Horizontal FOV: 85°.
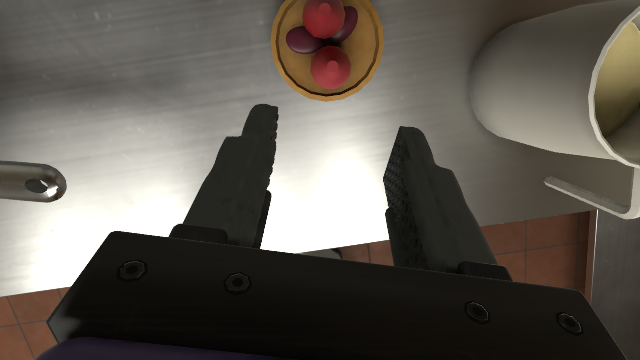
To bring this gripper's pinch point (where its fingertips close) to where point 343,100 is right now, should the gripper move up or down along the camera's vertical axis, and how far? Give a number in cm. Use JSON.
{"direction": "up", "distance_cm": 5.3}

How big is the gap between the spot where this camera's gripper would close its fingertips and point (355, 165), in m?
0.17

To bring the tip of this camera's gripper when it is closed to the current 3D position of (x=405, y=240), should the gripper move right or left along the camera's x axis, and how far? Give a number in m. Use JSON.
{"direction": "right", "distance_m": 0.023}

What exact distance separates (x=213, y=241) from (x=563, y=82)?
0.21 metres

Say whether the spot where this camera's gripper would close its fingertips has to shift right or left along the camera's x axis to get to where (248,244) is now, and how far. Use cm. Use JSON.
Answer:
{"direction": "left", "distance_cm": 2.3}

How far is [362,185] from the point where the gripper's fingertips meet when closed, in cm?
17.6

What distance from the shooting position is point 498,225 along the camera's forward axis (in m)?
1.32

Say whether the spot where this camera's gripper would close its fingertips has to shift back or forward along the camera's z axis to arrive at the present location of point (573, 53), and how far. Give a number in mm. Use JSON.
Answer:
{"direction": "forward", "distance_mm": 40}

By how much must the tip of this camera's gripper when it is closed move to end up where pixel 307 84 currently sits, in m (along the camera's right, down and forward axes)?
(-0.016, -0.061, 0.129)

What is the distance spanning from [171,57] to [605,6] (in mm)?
298

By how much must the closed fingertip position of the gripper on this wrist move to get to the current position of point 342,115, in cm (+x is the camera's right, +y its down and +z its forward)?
(1.4, -4.1, 15.4)

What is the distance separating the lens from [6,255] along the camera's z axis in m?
0.33

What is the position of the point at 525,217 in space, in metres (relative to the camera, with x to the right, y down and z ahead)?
(0.197, 0.036, 0.337)

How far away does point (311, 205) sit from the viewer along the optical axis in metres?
0.33

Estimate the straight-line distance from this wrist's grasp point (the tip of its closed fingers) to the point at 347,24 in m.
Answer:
0.15

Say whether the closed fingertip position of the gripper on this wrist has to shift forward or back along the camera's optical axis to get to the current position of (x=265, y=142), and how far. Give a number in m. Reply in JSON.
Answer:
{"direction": "back", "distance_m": 0.034}

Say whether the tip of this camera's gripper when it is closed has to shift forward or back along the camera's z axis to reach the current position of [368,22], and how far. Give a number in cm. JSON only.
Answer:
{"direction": "forward", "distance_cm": 11.7}

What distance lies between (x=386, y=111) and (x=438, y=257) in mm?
234

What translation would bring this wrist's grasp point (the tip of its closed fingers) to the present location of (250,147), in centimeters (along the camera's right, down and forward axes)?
(-2.8, 0.5, -4.0)

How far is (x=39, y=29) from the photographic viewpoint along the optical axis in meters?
0.28
